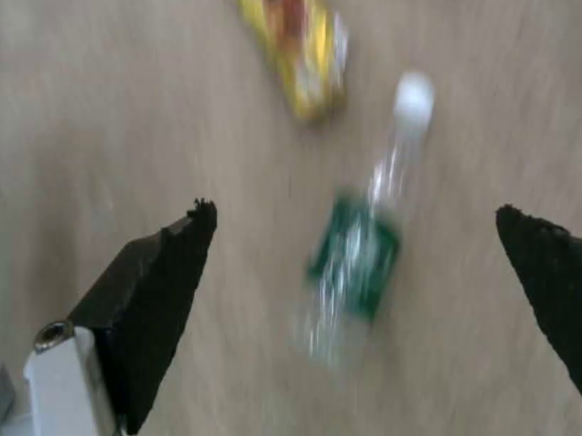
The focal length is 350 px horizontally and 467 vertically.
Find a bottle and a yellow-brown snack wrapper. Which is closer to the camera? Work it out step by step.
Bottle: pixel (352, 265), depth ≈ 23.7 cm
Yellow-brown snack wrapper: pixel (305, 38), depth ≈ 34.3 cm
Compare the depths: 23.7 < 34.3
Answer: bottle
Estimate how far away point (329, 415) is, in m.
0.289
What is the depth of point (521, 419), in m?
0.253
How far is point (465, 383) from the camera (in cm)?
26.6
